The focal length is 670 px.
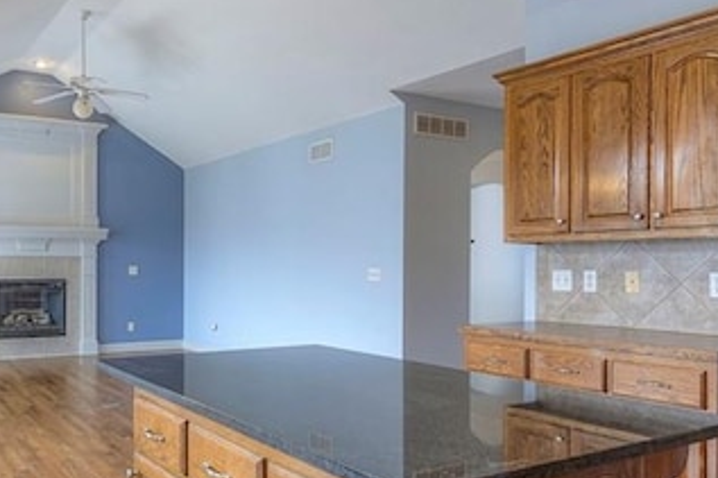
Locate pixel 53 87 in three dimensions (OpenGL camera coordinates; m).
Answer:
(-3.93, 1.97, -8.15)

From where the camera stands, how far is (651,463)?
151 centimetres

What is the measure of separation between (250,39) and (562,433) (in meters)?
5.27

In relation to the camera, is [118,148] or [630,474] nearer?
[630,474]

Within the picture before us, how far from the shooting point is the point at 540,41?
412 cm

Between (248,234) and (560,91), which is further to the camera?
(248,234)

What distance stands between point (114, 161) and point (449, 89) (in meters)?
5.03

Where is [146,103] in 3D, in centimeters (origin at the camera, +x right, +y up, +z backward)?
(-266, 169, -808)

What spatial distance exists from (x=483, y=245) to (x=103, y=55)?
5316mm

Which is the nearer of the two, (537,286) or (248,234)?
(537,286)

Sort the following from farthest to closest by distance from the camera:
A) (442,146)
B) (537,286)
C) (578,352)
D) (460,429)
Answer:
(442,146) > (537,286) > (578,352) > (460,429)

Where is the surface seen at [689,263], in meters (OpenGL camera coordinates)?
(1.47, -0.13, -3.50)

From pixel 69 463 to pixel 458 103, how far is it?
4.66m

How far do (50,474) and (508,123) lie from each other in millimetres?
3297

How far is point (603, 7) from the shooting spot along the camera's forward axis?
3.82 metres

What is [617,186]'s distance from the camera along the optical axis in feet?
11.5

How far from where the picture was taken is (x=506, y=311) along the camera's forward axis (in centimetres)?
941

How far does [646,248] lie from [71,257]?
7.11m

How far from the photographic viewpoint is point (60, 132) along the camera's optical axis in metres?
8.45

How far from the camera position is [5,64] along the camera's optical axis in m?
7.23

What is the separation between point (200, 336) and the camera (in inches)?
358

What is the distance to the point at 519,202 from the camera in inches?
154

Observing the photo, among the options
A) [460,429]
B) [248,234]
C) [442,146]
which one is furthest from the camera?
[248,234]
